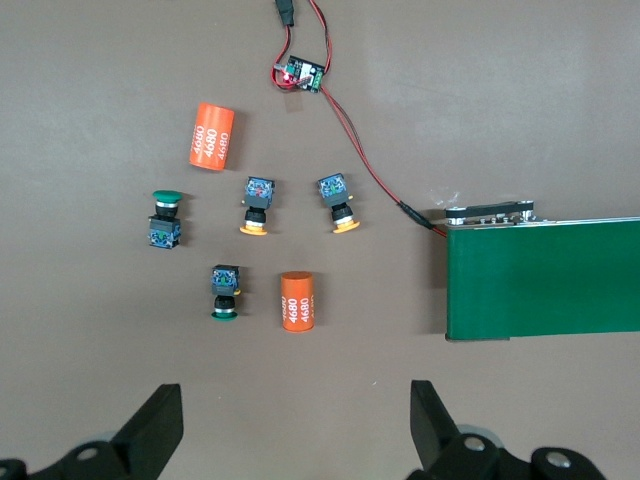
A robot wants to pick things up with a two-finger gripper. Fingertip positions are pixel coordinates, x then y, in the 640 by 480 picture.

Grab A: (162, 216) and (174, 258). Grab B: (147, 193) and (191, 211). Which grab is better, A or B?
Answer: B

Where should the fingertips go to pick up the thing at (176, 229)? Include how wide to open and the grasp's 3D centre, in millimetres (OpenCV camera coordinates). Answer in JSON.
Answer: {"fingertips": [[149, 214], [187, 222]], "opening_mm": 56, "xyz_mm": [-222, -37, 556]}

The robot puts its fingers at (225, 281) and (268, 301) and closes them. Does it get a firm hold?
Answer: No

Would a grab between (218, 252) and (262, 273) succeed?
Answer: No

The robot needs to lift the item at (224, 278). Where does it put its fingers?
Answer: [[209, 289], [247, 291]]

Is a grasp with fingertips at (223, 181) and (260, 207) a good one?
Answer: No

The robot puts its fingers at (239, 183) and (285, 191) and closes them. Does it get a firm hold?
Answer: Yes

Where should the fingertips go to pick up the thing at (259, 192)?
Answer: [[237, 200], [278, 209]]

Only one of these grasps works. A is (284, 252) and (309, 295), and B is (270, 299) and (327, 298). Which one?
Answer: B

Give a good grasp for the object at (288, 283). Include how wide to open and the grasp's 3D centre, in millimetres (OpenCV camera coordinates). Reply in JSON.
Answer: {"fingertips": [[277, 299], [320, 298]], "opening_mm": 63, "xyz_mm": [-36, 80, 569]}

